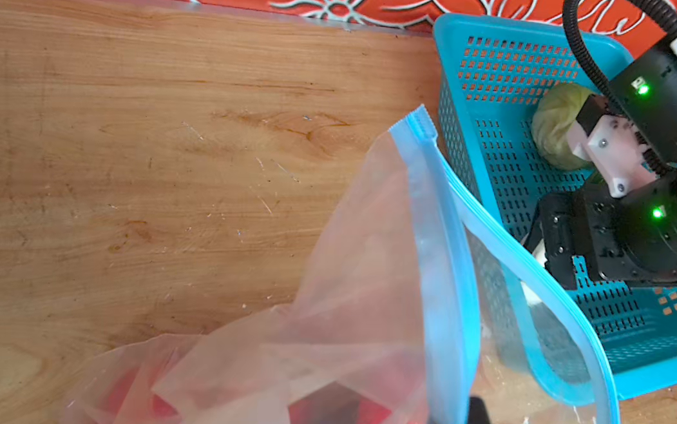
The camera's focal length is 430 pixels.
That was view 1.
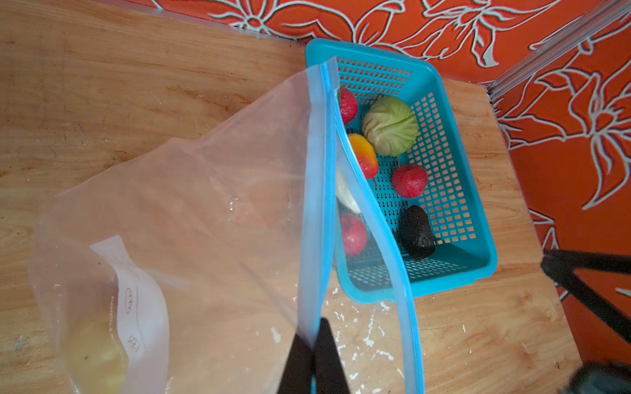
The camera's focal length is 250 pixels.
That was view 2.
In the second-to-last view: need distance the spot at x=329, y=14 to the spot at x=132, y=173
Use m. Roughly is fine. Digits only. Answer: 0.29
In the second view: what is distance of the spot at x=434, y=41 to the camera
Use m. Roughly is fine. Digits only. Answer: 0.57
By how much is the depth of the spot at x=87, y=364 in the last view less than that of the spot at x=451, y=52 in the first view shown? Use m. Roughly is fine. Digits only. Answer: 0.18
